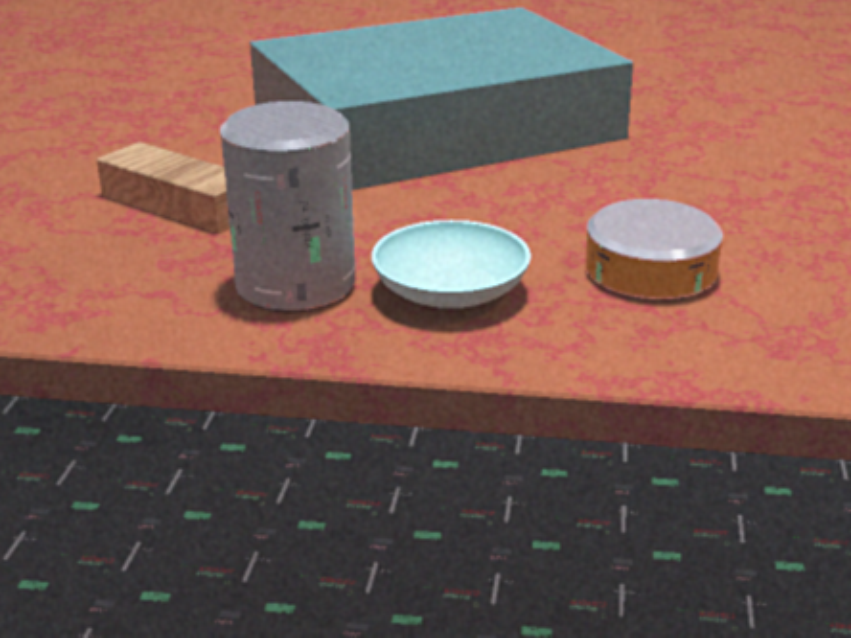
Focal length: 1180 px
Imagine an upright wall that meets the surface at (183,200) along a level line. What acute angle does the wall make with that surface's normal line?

90 degrees.

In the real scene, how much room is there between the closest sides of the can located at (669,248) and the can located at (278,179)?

14.7 cm.

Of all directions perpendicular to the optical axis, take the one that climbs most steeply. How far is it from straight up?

30 degrees.

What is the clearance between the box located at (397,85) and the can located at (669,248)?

16.5 cm.

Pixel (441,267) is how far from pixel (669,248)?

14.5 cm.

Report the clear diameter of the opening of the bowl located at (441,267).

9.2 cm.

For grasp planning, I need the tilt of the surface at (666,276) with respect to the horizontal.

90 degrees.

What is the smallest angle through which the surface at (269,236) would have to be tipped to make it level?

90 degrees.

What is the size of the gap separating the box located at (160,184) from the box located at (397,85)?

6.0 cm.

